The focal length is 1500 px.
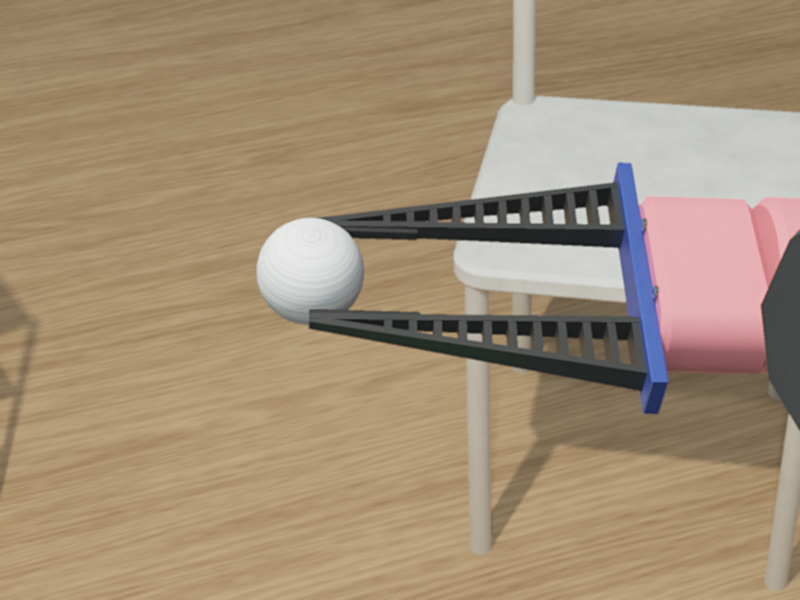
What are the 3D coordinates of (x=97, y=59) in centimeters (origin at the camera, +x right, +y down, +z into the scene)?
(-64.1, -51.0, 316.9)

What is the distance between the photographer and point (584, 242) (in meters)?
0.58

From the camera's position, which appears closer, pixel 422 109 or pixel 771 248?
pixel 771 248

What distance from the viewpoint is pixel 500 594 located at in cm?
190.8

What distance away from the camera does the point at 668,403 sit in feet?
7.20

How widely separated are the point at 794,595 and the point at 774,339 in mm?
1611

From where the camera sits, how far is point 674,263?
0.54 metres

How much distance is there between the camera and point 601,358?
89.97 inches

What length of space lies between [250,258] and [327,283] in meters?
2.02

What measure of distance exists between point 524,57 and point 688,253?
4.705 ft

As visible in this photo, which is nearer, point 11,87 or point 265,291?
point 265,291

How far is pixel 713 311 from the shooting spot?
53.2 cm

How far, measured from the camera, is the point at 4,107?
9.892 ft

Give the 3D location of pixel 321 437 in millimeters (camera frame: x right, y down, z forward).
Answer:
(-114, 199, 2166)

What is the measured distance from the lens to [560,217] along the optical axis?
1770 millimetres

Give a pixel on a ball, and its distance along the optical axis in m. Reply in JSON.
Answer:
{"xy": [309, 269], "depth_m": 0.535}

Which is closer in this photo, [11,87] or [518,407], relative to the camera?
[518,407]

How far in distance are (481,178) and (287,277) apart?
1327mm
